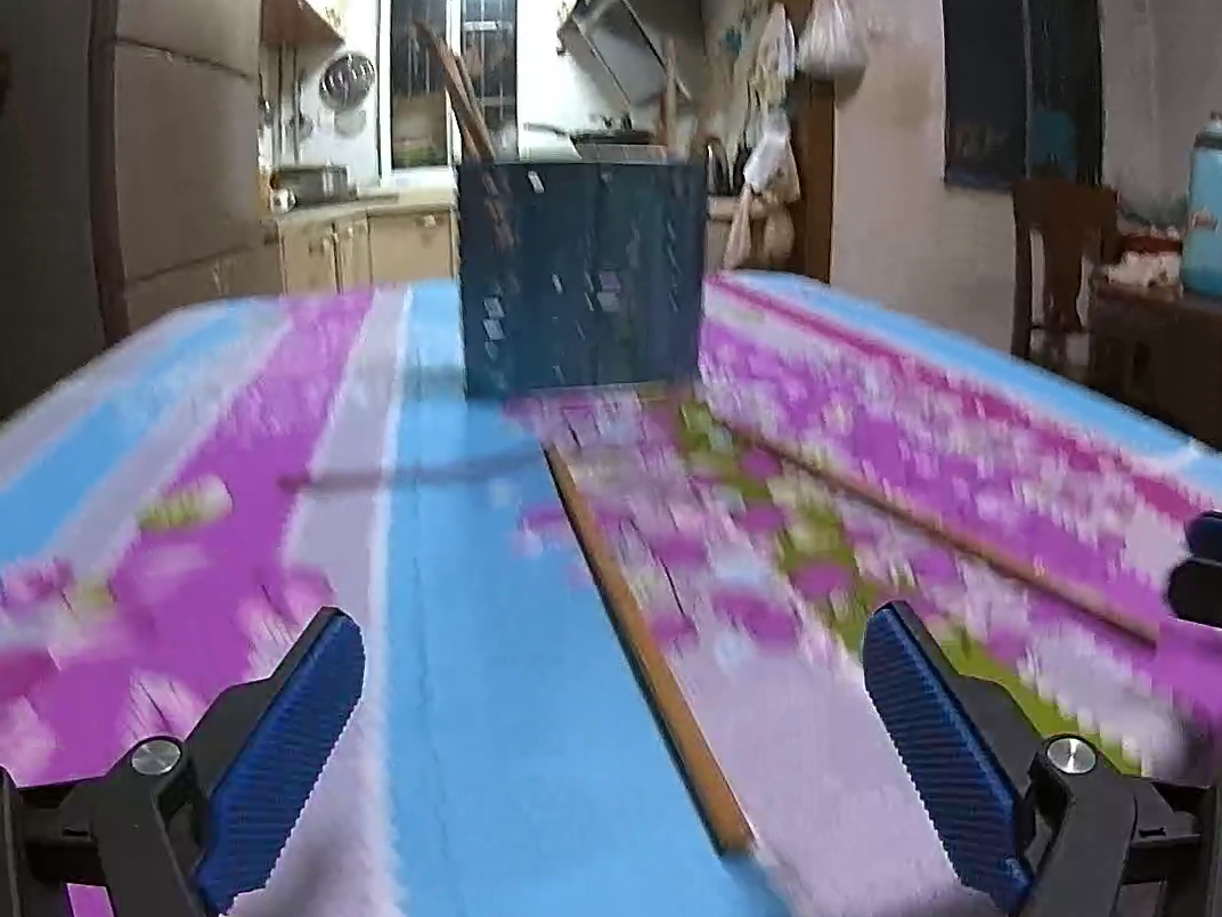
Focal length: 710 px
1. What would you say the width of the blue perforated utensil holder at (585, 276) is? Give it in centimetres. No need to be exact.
Approximately 14 centimetres.
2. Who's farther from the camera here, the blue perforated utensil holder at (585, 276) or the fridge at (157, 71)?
It's the fridge.
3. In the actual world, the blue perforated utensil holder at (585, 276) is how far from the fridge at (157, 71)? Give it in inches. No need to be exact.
I get 35 inches.
